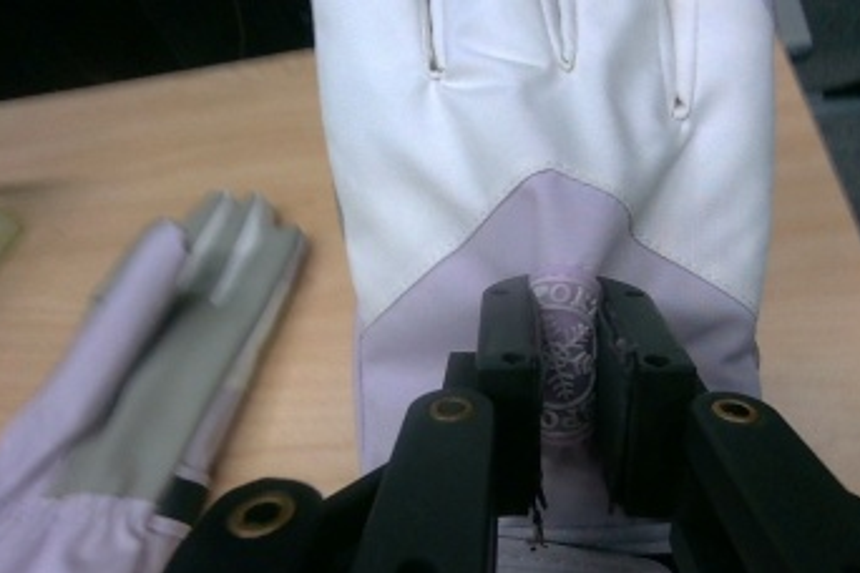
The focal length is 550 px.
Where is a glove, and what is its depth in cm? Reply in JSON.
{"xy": [91, 483], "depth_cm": 21.4}
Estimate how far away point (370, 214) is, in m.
0.121
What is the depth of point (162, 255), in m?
0.247
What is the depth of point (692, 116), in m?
0.120
